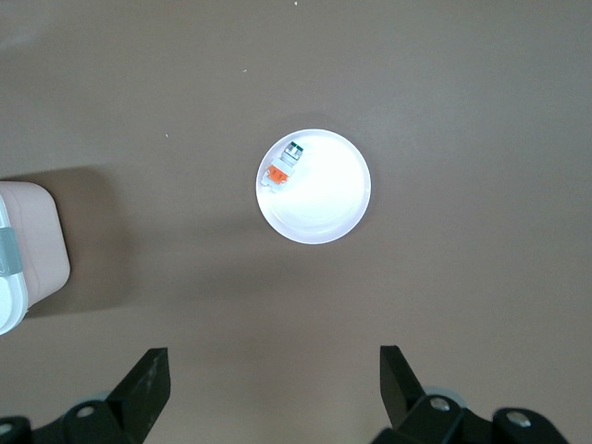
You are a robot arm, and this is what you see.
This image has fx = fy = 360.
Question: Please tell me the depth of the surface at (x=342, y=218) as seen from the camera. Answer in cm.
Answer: 58.9

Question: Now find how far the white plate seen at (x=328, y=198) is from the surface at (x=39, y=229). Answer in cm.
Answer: 45.7

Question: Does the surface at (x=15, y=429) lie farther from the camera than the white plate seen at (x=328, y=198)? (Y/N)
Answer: N

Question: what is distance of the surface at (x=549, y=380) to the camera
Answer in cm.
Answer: 61.5

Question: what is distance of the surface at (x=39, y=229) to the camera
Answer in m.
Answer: 0.552

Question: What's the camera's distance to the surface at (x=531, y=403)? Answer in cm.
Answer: 62.4

